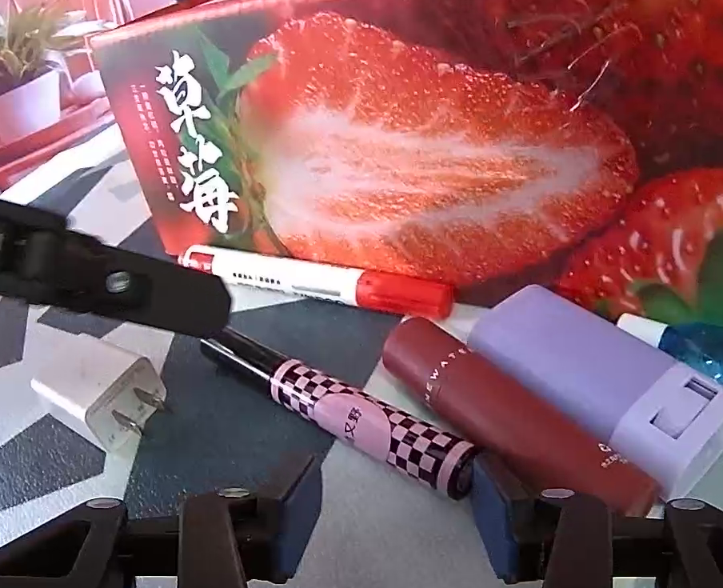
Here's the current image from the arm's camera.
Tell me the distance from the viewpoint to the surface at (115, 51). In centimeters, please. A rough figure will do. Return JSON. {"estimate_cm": 24}
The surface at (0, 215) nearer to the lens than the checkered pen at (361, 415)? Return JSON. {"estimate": true}
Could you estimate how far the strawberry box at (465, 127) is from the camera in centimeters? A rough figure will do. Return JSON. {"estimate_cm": 19}
